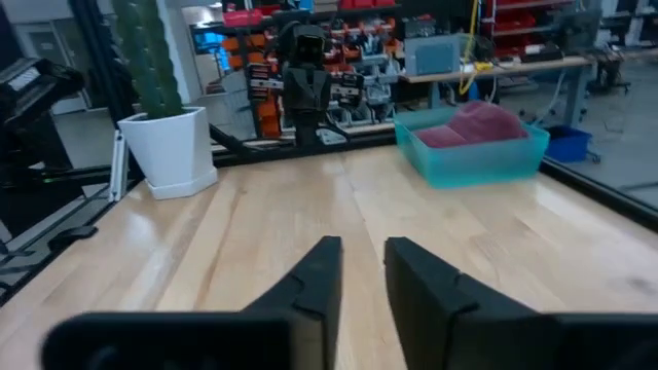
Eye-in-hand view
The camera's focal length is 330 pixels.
Operator: how far away is the spot at pixel <368, 310> from the camera in this shot
Answer in meters. No need to be exact. Just the number.
Robot: 0.31
Operator: how far away is the spot at pixel <53, 217> from the camera in this shot
Answer in meters. No need to be exact. Just the number.
Robot: 2.71
Operator: how far away is the spot at pixel <546, 130> from the camera in this shot
Answer in meters. No need to be exact. Just the number.
Robot: 2.52
Operator: how far away is the spot at pixel <628, 218> from the camera in this shot
Answer in meters. No need to be exact. Just the number.
Robot: 0.39
Operator: how far away is the spot at pixel <110, 303> from the camera in this shot
Answer in meters. No need to be exact. Just the number.
Robot: 0.35
